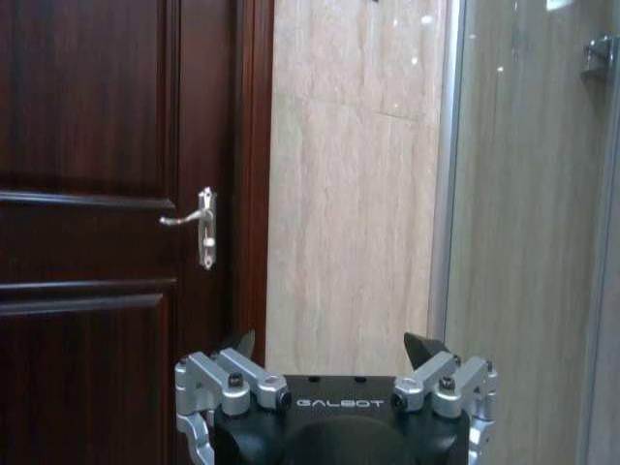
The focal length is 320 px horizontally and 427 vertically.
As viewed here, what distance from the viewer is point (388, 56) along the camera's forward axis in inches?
30.59

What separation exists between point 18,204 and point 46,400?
0.983 ft

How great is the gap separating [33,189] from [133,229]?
17.9 centimetres

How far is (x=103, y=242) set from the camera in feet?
2.14

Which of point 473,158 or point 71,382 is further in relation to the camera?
point 473,158

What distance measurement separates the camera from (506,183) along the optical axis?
0.91 metres

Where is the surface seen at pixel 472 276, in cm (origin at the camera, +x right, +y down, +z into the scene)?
(46.8, 8.7, 92.2)

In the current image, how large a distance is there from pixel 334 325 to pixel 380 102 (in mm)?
426

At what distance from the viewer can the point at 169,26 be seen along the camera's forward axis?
2.188ft

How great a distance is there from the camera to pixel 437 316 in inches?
33.69

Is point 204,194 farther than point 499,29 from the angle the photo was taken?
No

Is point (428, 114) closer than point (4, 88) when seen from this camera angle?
No

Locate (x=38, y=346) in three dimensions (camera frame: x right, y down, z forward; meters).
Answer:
(-0.551, 0.164, 0.626)

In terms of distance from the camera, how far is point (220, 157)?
720 mm

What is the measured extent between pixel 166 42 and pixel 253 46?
198 millimetres

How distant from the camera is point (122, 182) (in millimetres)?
658

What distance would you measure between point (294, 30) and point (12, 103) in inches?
21.71

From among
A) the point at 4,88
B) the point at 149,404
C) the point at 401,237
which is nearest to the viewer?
the point at 4,88

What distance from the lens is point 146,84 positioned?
0.66 m

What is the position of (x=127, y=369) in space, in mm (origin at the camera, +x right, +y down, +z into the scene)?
(-408, 218, 684)

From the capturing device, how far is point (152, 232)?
68.3 cm

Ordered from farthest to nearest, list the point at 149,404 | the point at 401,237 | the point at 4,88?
1. the point at 401,237
2. the point at 149,404
3. the point at 4,88

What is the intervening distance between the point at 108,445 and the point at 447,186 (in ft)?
3.06
